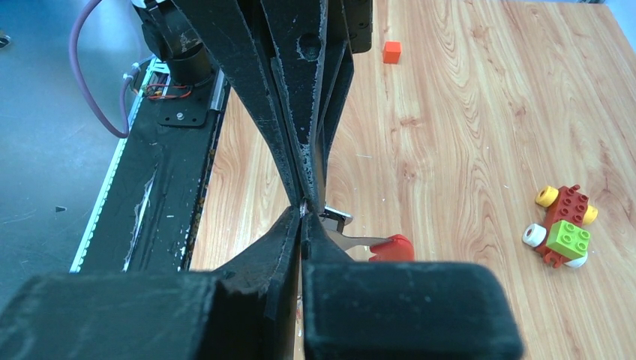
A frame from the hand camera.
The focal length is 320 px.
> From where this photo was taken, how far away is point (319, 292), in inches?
1.3 in, roughly.
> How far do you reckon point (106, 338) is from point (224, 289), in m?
The distance is about 0.013 m.
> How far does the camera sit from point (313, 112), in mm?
Estimated at 121 mm.
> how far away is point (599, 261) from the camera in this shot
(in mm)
The camera is 397 mm from point (599, 261).
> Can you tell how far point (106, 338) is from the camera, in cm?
Close to 3.0 cm.
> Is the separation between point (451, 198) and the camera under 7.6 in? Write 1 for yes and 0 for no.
0
